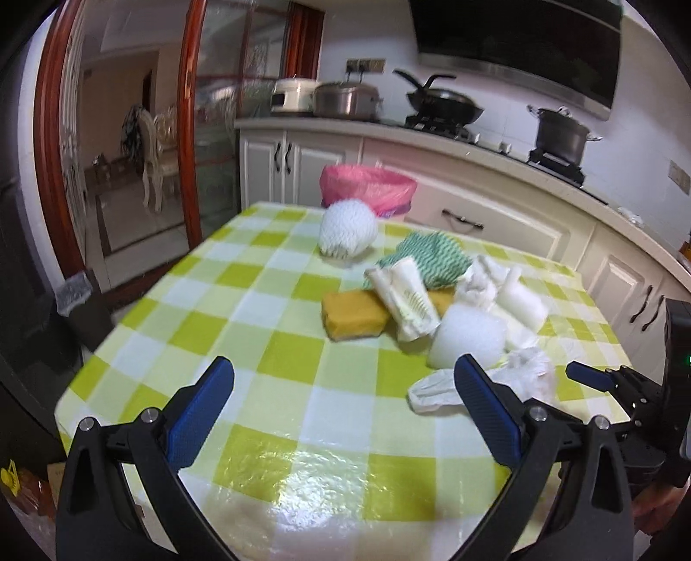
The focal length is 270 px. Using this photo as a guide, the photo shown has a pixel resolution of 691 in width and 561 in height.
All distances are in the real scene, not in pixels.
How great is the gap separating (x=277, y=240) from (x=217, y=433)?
33.5 centimetres

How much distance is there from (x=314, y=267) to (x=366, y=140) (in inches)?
23.08

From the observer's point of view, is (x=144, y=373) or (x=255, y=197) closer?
(x=144, y=373)

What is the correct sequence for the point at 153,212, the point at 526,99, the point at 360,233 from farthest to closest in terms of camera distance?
the point at 153,212 → the point at 526,99 → the point at 360,233

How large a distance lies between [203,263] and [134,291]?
124.1cm

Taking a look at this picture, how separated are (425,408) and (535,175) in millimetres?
609

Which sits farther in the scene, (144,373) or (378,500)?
(144,373)

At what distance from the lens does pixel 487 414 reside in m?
0.079

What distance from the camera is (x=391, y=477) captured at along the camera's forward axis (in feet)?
0.536

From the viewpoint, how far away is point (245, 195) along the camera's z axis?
130.4cm

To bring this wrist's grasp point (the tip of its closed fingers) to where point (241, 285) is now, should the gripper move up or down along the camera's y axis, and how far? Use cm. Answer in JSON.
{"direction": "up", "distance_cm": 3.3}

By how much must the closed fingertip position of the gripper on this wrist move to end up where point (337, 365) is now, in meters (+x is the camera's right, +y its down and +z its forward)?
(-0.007, 0.044, 0.120)

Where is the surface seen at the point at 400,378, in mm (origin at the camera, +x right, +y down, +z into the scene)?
(54, 91, 243)

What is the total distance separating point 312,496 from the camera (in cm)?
14.6

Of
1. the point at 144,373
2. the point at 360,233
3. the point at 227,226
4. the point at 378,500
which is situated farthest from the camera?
the point at 227,226

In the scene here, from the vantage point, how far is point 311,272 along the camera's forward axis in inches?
14.78

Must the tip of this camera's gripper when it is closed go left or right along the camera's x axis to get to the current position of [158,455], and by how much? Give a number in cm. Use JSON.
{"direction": "left", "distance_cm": 5.1}

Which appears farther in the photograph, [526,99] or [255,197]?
[255,197]

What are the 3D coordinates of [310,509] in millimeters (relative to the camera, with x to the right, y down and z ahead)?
(-24, 160, 137)

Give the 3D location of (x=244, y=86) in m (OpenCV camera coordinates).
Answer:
(-0.580, -1.147, 1.146)

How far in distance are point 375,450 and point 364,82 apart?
1.614 meters

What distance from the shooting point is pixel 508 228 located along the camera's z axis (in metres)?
0.613

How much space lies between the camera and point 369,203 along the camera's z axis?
0.581m

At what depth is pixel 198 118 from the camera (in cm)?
104.5

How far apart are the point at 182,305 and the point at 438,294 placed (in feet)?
1.041

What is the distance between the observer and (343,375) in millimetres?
241

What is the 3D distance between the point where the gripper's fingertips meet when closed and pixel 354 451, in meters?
0.109
